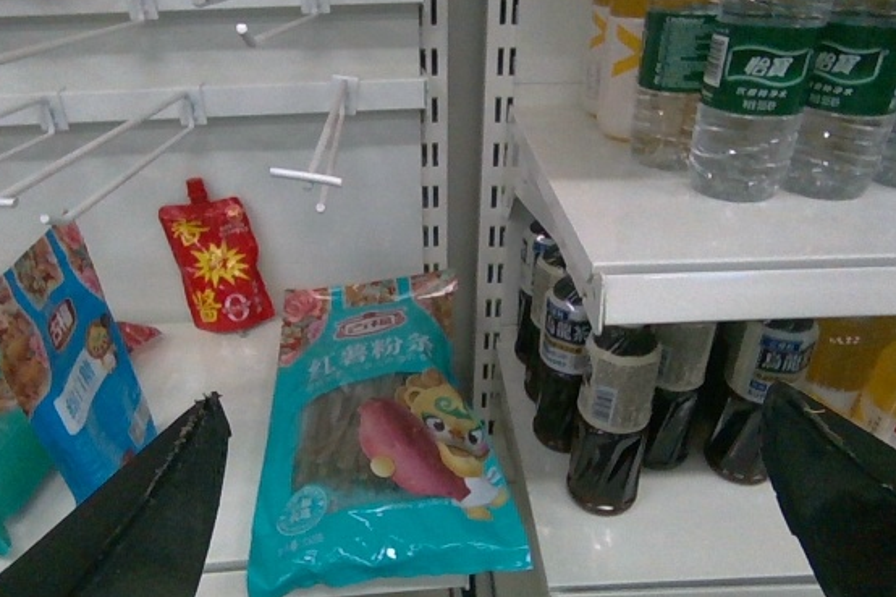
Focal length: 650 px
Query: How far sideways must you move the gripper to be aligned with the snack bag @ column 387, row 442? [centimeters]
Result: left: 4.2 centimeters
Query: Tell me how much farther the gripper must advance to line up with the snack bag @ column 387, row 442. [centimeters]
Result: 31.4 centimeters
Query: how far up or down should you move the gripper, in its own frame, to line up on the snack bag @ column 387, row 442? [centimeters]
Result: down: 31.3 centimeters
